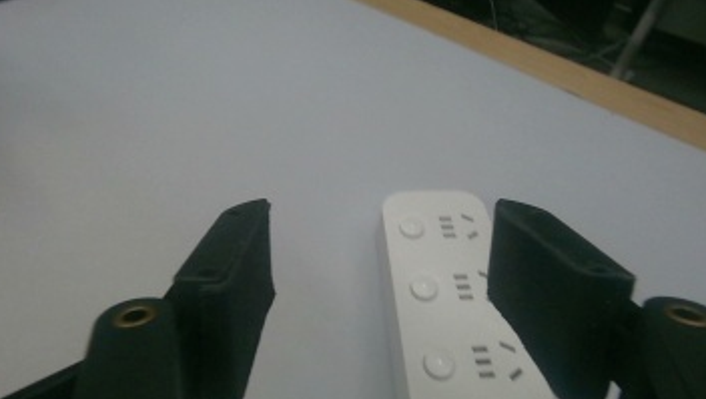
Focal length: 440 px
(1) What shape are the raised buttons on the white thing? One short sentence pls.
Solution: The buttons are round.
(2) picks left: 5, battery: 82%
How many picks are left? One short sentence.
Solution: There are 5 picks left.
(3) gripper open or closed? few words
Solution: It's open.
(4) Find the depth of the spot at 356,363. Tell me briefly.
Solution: Depth: 0.237 m.
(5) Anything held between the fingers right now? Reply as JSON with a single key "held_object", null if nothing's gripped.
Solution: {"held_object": null}
